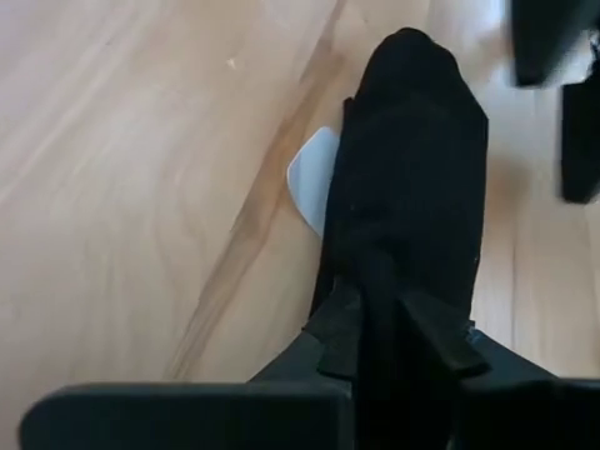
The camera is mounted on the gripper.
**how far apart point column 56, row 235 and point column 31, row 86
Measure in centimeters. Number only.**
3.6

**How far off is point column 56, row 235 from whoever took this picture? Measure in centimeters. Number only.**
9.2

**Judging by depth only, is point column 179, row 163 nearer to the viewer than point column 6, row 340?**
nope

